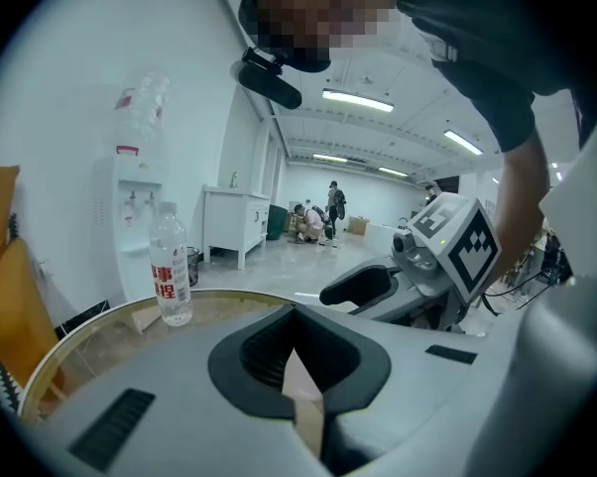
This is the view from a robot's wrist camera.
Query: Estimate how far from the lens point (254, 143) is.
(1) 5.72m
(2) 11.31m
(3) 2.89m
Result: 3
Query: Please tell me the depth of point (405, 118) as seen from the camera.
(1) 1.27m
(2) 2.24m
Result: 2
Query: Give me the range from the camera to point (324, 253).
(1) 1.23m
(2) 2.69m
Result: 2
Query: depth from camera for point (267, 220)
(1) 6.20m
(2) 2.53m
(3) 3.96m
(4) 1.62m
Result: 2
Query: Depth estimate for point (314, 143), please.
(1) 9.15m
(2) 4.37m
(3) 19.16m
(4) 40.10m
Result: 2
Query: distance from point (324, 253) to point (267, 220)?
(1) 1.71m
(2) 1.18m
Result: 2
Query: If I'm looking through this camera, how far away is point (347, 126)?
(1) 1.98m
(2) 3.15m
Result: 2
Query: Depth estimate for point (348, 129), please.
(1) 3.27m
(2) 7.14m
(3) 4.83m
(4) 10.55m
Result: 1
